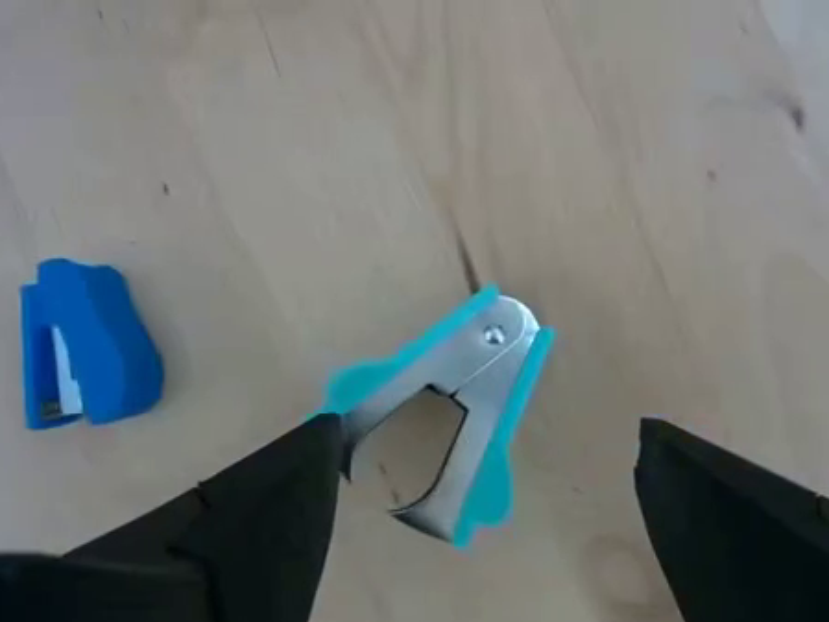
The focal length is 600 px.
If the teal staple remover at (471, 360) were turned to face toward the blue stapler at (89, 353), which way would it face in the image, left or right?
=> Left
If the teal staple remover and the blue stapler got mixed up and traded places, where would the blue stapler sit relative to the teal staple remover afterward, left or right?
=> Right
